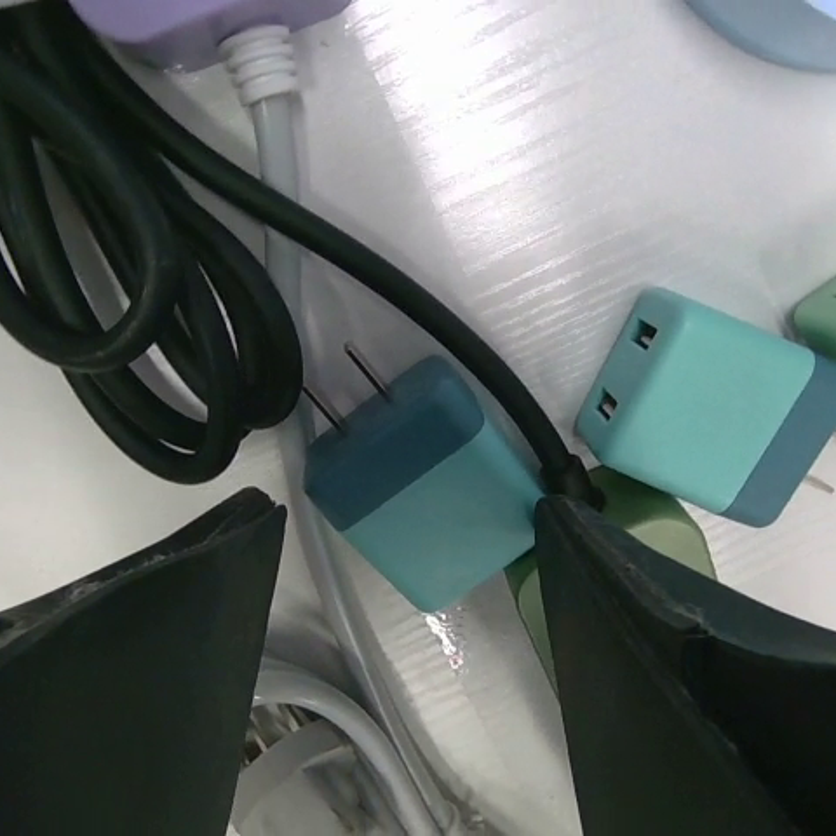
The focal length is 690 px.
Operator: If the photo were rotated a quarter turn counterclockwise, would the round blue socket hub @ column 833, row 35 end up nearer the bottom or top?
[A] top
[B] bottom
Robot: [A] top
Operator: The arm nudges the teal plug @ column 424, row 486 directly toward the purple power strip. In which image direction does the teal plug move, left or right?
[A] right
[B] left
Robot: [B] left
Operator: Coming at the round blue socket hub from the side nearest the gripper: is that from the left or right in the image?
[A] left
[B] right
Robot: [A] left
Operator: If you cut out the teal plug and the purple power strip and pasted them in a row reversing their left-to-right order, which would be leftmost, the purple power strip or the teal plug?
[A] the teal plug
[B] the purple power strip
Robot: [A] the teal plug
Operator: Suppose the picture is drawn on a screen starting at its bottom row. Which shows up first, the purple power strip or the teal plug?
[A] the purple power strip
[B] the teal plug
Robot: [B] the teal plug
